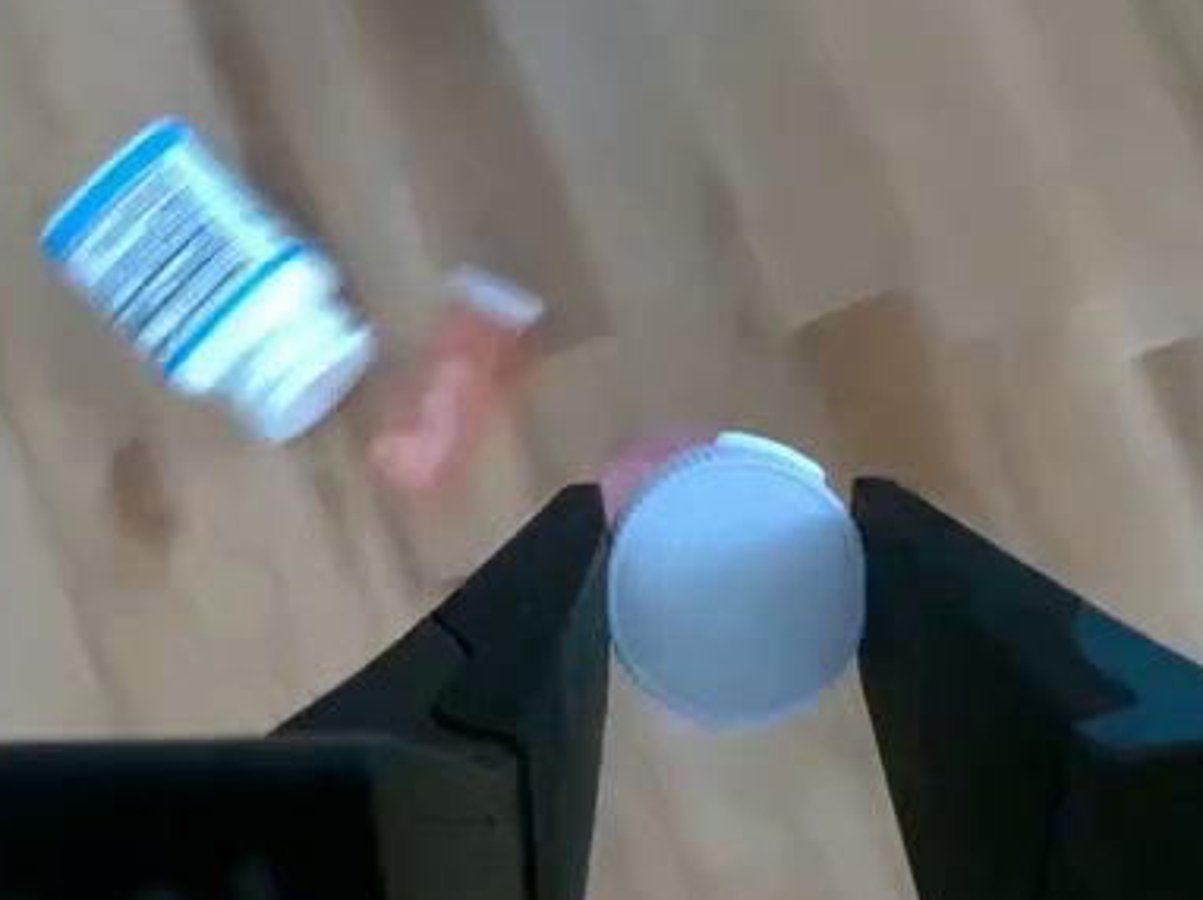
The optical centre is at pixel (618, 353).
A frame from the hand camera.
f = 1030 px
how far is the white bottle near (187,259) from the camera along each axis (x right, y up, z backward)? give three numbers in cm.
[-11.8, 2.4, -26.6]

